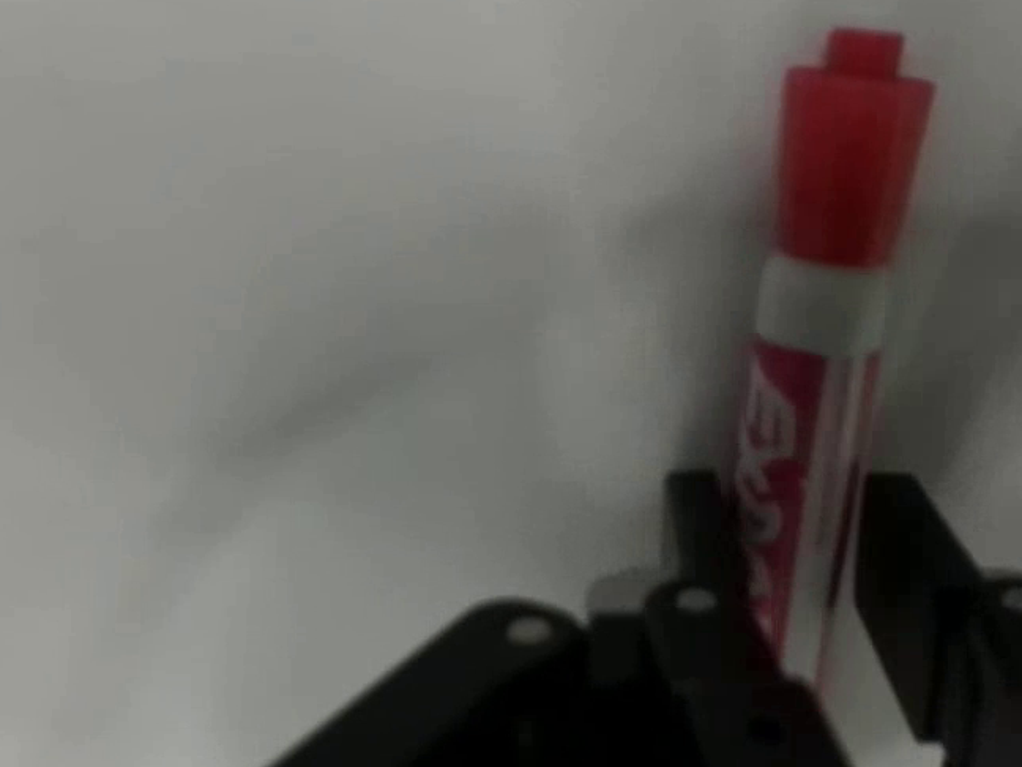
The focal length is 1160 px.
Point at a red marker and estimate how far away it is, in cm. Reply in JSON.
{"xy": [854, 104], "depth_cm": 12.8}
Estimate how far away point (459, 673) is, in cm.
11.3
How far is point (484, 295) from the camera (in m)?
0.15
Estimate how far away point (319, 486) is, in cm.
16.1
